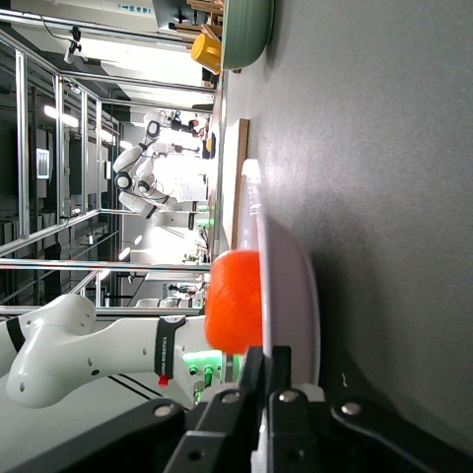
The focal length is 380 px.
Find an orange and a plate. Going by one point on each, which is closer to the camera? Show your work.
Orange: at (236, 302), depth ≈ 20.6 cm
Plate: at (292, 285), depth ≈ 17.4 cm
Compare the depths: 17.4 < 20.6
Closer to the camera: plate
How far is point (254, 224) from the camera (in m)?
0.290
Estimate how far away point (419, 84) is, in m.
0.136
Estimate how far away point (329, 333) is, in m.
0.213
